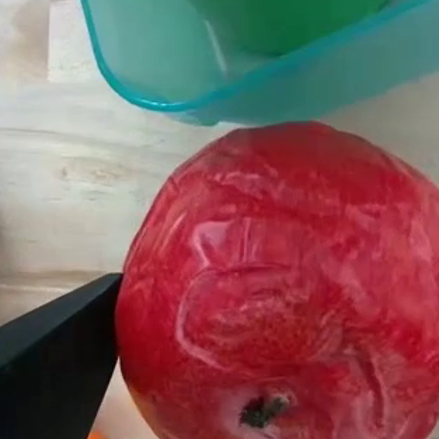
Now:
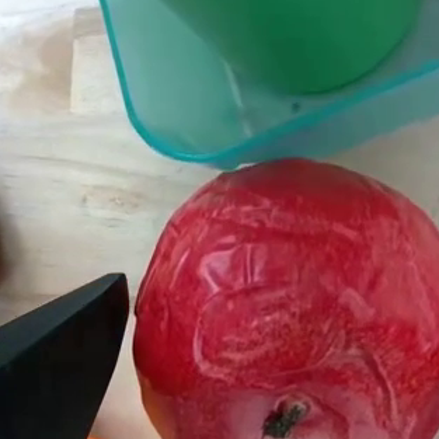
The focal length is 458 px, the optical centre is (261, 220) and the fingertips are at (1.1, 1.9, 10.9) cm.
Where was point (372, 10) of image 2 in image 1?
out of view
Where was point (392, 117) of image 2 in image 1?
[380, 70]
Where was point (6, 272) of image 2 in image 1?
out of view
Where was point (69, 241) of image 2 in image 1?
[49, 216]
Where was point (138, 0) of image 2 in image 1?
out of view
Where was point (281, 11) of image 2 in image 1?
out of view
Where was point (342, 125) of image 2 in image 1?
[327, 74]
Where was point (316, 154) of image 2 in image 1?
[305, 111]
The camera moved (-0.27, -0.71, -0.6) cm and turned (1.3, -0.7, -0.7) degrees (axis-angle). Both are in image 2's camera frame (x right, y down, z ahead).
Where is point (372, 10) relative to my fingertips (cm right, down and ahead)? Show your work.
Match in image 1: out of view, so can't triangulate
Depth ≈ 10.9 cm
Right of the camera = (x − centre x) × depth / focal length = (372 − 261) × 10.9 / 458 = 2.6 cm
Down from the camera = (y − centre y) × depth / focal length = (10 − 220) × 10.9 / 458 = -5.0 cm
From the fingertips = (right, down, depth) − fingertips = (2.6, -5.0, 10.9) − (1.1, 1.9, 10.9) = (1.5, -6.9, 0.0) cm
Between the fingers? no
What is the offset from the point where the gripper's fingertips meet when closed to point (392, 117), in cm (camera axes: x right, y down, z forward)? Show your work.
Match in image 1: (380, 70)
Lens distortion: small
Corrected for the turn = (380, 70) rotated by (-1.3, 0.7, 0.7) degrees = (387, 82)
Disparity in y = 82 − 117 = -35 px
Pixels from centre = 82 − 220 = -138 px
Depth = (focal length × move down − pixels from centre × move ahead) / disparity = (458 × (-0.71) − (-138) × (-0.6)) / (-35) = (-325.18 − 82.8) / (-35) = -407.98 / (-35) = 11.7 cm
Right of the camera = (x − centre x) × depth / focal length = (392 − 261) × 11.7 / 458 = 3.3 cm
Down from the camera = (y − centre y) × depth / focal length = (117 − 220) × 11.7 / 458 = -2.6 cm
From the fingertips = (right, down, depth) − fingertips = (3.3, -2.6, 11.7) − (1.1, 1.9, 10.9) = (2.2, -4.5, 0.8) cm
Between the fingers? no
